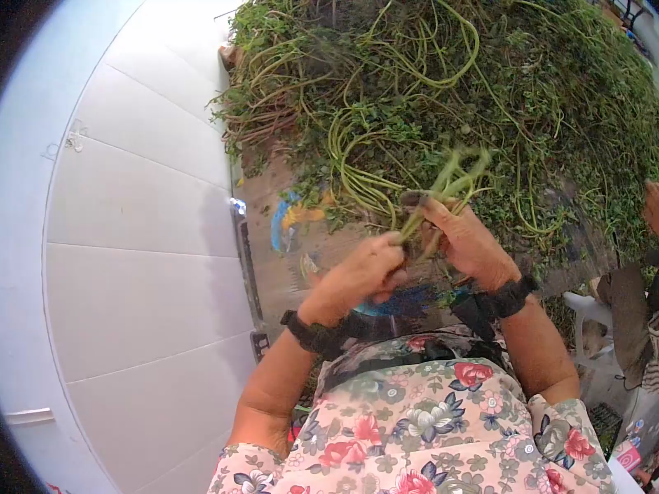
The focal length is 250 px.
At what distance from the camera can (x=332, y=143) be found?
397 mm

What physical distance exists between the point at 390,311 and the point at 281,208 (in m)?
0.259

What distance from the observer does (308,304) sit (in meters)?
0.273

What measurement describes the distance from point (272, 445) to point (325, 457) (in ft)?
0.297

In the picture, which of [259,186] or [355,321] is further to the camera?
[259,186]

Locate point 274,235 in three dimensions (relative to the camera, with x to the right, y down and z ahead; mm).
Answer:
(-99, -22, 451)

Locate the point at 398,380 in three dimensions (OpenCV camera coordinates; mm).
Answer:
(73, 147, 243)

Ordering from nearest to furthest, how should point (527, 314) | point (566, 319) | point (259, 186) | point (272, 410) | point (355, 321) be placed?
point (527, 314), point (272, 410), point (355, 321), point (259, 186), point (566, 319)

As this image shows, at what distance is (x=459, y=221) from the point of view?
0.790ft

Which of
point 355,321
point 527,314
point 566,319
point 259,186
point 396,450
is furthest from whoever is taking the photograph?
point 566,319

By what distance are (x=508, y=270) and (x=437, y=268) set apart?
0.438 ft

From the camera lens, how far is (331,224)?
0.415m

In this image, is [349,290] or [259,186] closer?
[349,290]

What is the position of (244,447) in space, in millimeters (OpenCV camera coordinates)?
(-97, 207, 193)

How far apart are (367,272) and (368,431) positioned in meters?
0.159

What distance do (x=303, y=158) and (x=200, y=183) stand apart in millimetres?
935

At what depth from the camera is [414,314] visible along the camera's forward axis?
0.364 metres

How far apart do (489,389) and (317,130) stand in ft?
1.531

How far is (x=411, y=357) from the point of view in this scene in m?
0.285

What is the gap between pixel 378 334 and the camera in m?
0.377

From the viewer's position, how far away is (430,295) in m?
0.356

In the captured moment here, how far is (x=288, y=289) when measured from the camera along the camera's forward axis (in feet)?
1.422

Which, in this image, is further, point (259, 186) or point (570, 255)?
point (259, 186)
